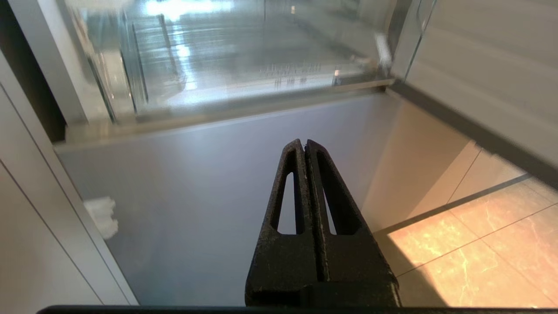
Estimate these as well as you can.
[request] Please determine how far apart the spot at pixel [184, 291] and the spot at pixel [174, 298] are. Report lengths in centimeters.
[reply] 3.1 centimeters
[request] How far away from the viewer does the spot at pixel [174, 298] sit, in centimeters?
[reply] 69.3 centimeters
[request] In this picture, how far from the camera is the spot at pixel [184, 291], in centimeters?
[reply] 69.5 centimeters
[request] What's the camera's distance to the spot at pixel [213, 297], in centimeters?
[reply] 77.0 centimeters
